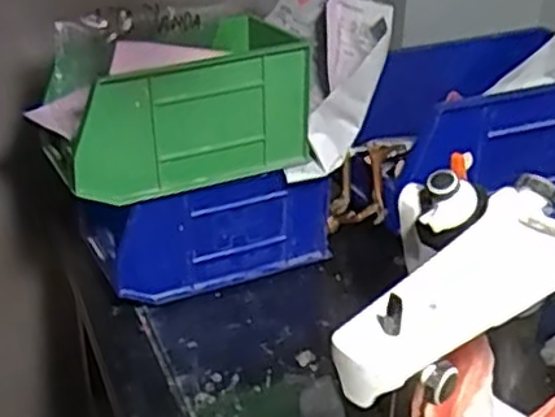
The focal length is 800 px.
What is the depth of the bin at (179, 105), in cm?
53.9
